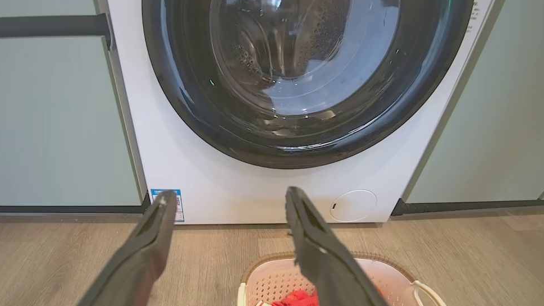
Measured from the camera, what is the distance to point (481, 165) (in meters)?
0.70

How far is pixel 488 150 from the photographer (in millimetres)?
673

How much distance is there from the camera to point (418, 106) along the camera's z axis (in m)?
0.51

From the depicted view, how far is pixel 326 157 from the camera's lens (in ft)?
1.79

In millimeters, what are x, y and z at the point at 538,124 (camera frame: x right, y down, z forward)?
(585, -63, 653)

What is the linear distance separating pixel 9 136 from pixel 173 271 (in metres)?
0.44

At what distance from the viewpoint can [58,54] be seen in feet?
1.34

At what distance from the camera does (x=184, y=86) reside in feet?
1.48

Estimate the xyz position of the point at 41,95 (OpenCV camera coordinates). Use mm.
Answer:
(-411, -104, 443)

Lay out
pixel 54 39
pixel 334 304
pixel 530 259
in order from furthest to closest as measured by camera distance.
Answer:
pixel 530 259 → pixel 54 39 → pixel 334 304

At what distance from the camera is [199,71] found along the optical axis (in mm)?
456

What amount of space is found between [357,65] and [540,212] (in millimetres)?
846

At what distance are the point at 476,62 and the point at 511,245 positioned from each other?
54.0 cm

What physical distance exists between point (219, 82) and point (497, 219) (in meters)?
0.89

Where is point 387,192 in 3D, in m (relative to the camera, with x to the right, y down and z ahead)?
(0.270, 0.094, 0.683)

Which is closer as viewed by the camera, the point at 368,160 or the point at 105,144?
the point at 105,144

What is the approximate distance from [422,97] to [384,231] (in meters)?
0.40

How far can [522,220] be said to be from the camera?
856 millimetres

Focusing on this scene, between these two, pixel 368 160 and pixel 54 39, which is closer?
pixel 54 39

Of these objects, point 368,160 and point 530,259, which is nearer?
point 368,160

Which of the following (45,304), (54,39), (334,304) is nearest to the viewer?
(334,304)

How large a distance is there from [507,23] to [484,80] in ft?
0.34

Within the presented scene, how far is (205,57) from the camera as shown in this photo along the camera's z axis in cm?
45.3
